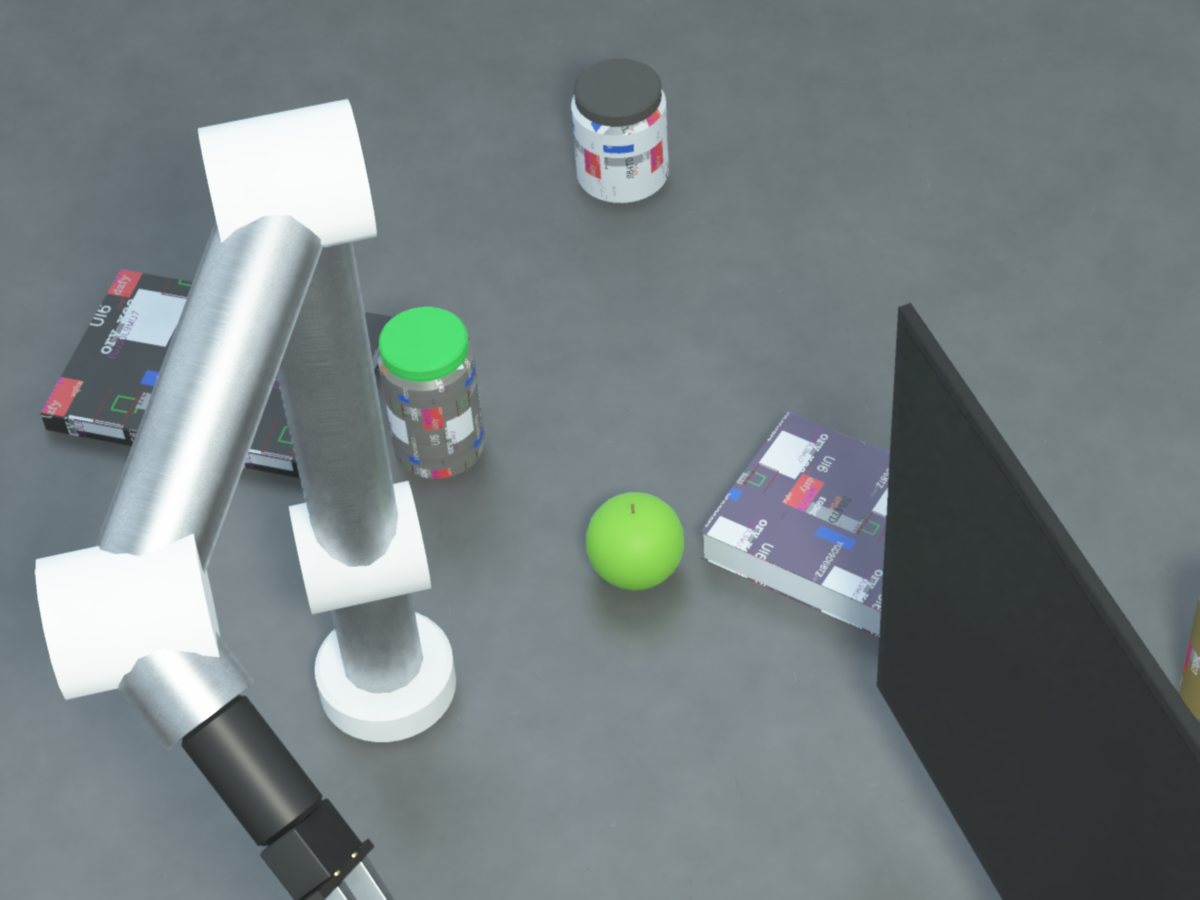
Estimate the distance between the camera and the jar at <620, 130>. Answer in m. Number only. Answer: 2.11
Which is the closer of the two, the surface at <270, 40> or the surface at <969, 552>? Answer: surface at <969, 552>
how far away is the surface at <270, 40> from the surface at <439, 464>
Answer in m. Number only. Answer: 0.58
